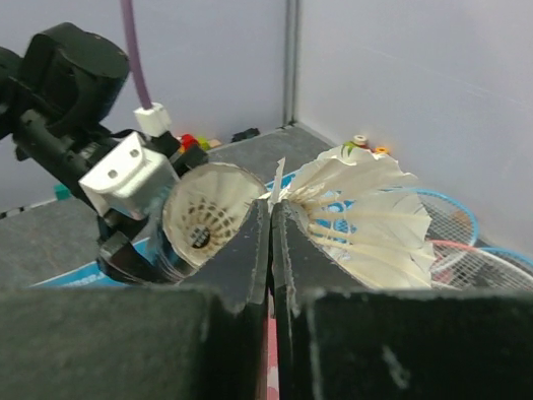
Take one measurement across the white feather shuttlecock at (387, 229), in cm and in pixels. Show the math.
True span ≈ 5.6 cm
Opposite edges: (311, 162), (430, 267)
Span in the image = sqrt((430 - 311)^2 + (267 - 162)^2) = 159 px
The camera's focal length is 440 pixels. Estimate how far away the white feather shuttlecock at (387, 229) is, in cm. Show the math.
Distance from the camera = focal length * true span / span in the image = 440 * 5.6 / 159 = 15.5 cm
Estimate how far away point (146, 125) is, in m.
0.293
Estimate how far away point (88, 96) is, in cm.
33.0
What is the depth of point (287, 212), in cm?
12.6
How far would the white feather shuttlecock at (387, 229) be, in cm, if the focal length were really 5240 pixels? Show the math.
Distance from the camera = focal length * true span / span in the image = 5240 * 5.6 / 159 = 184.6 cm
